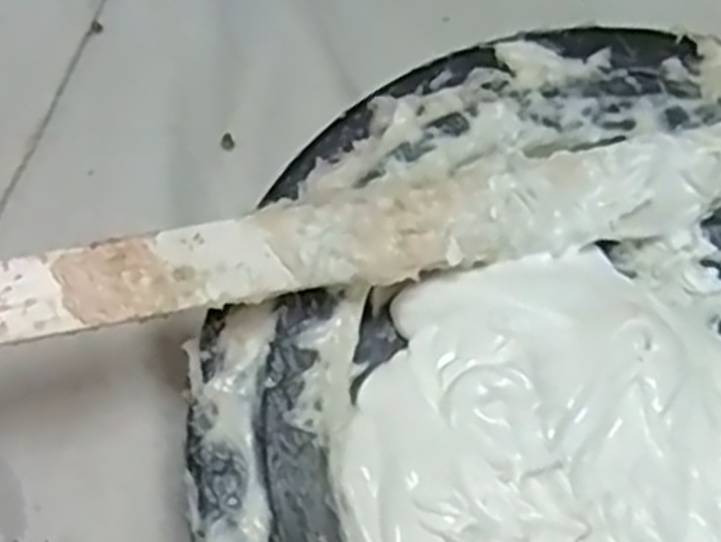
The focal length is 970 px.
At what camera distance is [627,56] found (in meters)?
0.341

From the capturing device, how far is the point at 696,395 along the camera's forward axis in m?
0.294

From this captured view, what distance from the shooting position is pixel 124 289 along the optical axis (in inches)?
10.53

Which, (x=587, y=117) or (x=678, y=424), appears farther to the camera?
(x=587, y=117)

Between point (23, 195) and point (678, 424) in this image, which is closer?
point (678, 424)

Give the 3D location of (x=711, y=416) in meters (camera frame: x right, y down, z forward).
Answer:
(0.102, 0.042, 0.293)

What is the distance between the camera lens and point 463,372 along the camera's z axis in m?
0.291

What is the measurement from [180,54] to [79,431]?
15.0cm

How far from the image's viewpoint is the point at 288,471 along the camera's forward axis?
0.283m

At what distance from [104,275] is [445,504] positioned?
0.374 ft

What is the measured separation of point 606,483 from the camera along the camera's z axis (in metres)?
0.281

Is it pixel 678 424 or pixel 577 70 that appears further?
pixel 577 70

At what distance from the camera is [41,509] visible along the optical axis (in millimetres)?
312

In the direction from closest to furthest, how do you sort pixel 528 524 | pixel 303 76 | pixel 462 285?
pixel 528 524 → pixel 462 285 → pixel 303 76

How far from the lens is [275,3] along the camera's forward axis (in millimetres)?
385

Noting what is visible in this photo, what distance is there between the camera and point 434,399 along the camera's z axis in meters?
0.293

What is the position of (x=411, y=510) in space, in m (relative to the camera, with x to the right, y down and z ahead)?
(0.014, 0.066, 0.273)

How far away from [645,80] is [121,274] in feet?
0.621

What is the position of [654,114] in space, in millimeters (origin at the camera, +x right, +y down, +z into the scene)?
(98, -53, 333)

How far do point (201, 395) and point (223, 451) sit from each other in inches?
0.72

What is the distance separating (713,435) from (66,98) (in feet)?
0.839

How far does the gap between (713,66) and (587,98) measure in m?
0.046

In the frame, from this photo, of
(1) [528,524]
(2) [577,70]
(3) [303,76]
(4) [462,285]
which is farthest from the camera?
(3) [303,76]
